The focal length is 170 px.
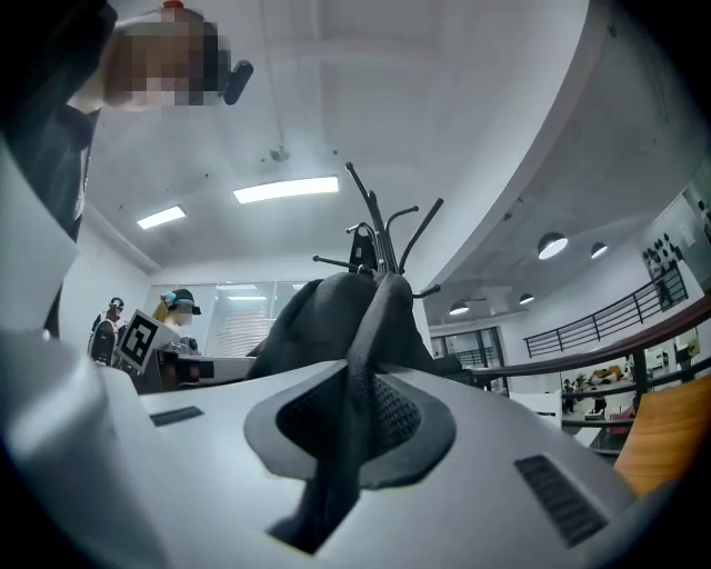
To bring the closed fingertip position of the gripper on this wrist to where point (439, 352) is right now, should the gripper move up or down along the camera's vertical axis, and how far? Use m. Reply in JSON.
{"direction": "down", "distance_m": 2.254}

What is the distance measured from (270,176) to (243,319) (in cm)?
216.6

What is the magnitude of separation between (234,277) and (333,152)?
2454 millimetres

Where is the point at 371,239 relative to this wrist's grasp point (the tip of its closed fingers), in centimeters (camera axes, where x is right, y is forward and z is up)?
(4.8, 38.2, 17.6)

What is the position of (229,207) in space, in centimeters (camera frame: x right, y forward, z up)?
(-214.1, 227.0, 122.8)

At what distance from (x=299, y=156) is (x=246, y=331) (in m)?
2.59

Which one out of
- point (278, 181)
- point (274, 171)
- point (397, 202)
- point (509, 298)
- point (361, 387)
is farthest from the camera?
point (509, 298)

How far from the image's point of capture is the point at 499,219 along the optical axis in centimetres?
113.9

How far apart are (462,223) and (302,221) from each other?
7.406 feet

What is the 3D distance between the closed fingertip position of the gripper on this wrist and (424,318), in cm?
230.8

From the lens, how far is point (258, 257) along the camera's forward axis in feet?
8.77

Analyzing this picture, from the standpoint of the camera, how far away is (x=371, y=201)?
0.49 m

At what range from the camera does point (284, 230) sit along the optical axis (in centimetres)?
264.7

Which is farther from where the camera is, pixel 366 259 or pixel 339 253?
pixel 339 253

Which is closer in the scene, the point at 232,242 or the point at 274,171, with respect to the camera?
the point at 274,171

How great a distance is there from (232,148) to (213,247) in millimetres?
1893

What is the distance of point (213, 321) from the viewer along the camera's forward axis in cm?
211.2

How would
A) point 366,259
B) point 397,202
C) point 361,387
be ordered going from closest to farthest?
point 361,387, point 366,259, point 397,202

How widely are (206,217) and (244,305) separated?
183.0 cm

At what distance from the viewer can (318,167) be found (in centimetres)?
210.5

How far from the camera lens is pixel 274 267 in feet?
8.41

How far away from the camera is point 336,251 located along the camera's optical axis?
2828 mm

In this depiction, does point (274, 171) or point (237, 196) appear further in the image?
point (274, 171)

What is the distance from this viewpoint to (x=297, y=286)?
2429 mm

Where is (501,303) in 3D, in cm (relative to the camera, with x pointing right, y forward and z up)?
(400.0, 382.7, -64.3)

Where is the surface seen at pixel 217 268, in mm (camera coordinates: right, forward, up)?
(-2557, 2531, 228)

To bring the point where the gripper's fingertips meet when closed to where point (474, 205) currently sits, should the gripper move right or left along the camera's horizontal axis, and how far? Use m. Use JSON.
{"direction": "right", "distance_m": 1.047}
